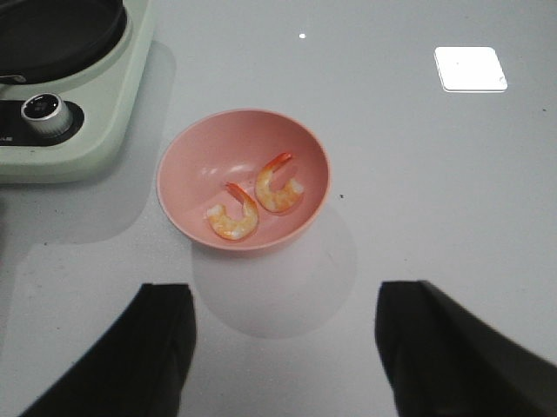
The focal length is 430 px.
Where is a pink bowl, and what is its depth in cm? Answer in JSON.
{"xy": [224, 148], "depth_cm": 37.6}
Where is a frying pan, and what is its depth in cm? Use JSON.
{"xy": [50, 38], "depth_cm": 42.3}
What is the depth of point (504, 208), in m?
0.379
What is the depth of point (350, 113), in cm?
44.3
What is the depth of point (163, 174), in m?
0.332
